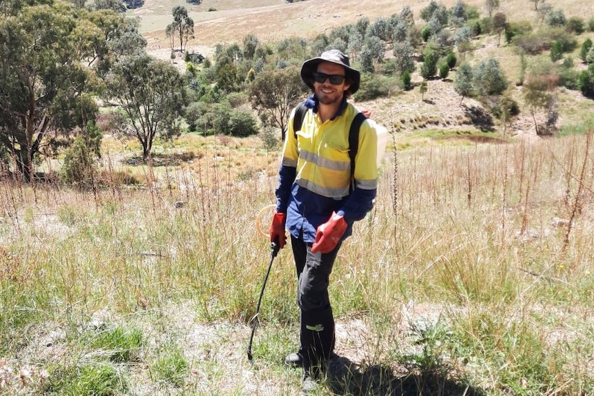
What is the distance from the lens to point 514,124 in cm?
3556

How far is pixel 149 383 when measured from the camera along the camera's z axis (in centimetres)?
208

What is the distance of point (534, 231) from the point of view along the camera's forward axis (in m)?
4.22

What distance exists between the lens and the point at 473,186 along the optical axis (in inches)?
252

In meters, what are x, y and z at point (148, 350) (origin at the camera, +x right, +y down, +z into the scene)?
(-0.87, 0.89, 2.29)

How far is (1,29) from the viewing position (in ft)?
49.1

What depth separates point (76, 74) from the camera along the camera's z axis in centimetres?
1762

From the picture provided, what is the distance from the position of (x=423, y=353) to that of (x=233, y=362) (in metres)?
1.10

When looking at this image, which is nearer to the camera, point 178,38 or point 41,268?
point 41,268

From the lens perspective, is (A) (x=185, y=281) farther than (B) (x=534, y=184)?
No

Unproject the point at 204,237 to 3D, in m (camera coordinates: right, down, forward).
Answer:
(-0.80, 0.34, 3.38)

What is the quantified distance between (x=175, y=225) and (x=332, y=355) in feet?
8.40

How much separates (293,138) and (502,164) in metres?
7.03

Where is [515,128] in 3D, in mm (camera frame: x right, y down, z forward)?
(19489, -6219, 34969)

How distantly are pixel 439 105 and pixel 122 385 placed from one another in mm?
40645

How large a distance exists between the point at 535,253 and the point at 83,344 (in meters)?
3.55

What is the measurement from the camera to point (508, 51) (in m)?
45.7

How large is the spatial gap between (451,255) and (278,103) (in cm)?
3264

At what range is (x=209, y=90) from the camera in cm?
4297

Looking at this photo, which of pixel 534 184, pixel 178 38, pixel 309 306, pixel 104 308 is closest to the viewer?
pixel 309 306

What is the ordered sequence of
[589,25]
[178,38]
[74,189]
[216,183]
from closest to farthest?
[216,183], [74,189], [589,25], [178,38]

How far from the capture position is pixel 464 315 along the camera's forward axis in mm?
2463
